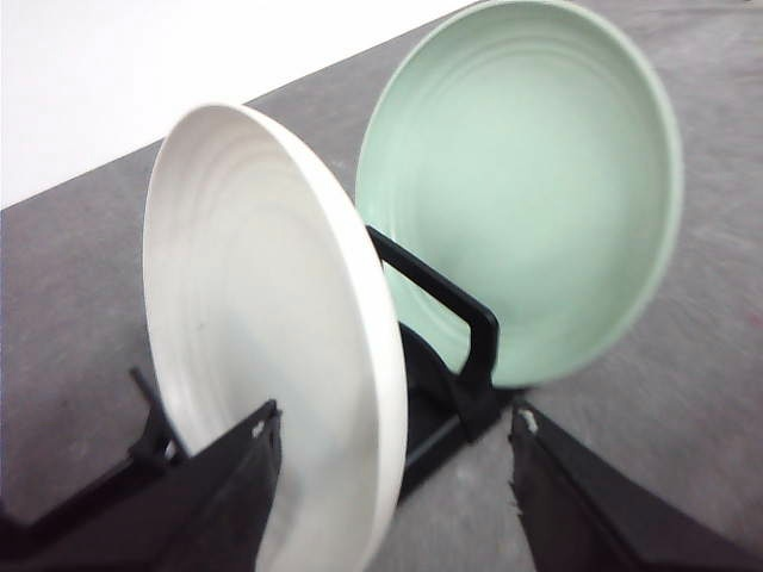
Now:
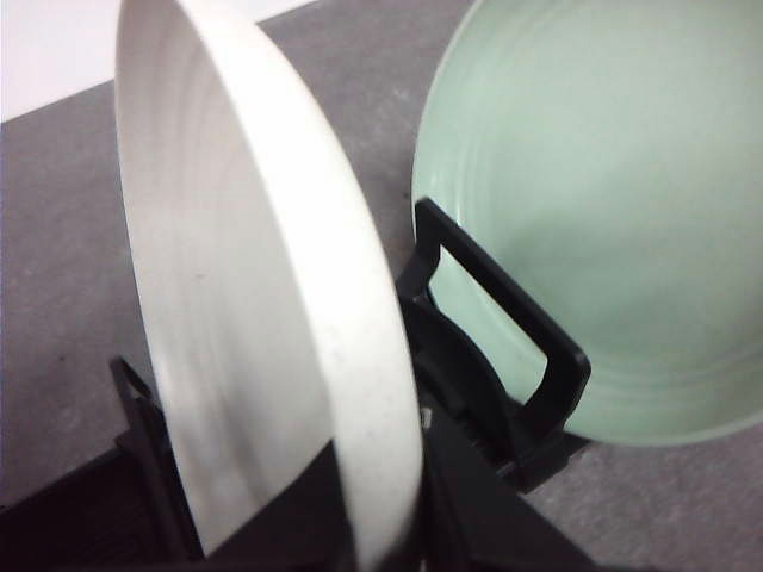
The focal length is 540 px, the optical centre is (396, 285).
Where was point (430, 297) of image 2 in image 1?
hidden
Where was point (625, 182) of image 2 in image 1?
[510, 197]
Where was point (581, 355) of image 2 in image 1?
[491, 316]
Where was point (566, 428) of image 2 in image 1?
[494, 384]
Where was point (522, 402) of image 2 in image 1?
[459, 372]
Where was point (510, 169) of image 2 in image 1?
[429, 201]
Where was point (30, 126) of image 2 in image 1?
[9, 220]
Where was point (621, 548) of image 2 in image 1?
hidden
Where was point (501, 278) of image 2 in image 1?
[429, 272]
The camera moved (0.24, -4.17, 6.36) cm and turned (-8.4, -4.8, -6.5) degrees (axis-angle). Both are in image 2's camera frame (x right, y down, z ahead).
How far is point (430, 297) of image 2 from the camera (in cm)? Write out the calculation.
Same point in image 1: hidden, so can't triangulate
Depth by eye ~ 27.6 cm
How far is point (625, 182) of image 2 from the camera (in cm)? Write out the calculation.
Same point in image 1: (510, 197)
Lens distortion: small
Without the rotation = (510, 197) rotated by (8.4, 4.8, 6.5) degrees = (578, 127)
Shift in y = 127 - 182 = -55 px
Pixels from centre = 127 - 285 = -158 px
Depth = (focal length * move down - pixels from centre * move ahead) / shift = (540 * (-4.17) - (-158) * 6.36) / (-55) = (-2251.8 - (-1004.88)) / (-55) = -1246.92 / (-55) = 22.7 cm
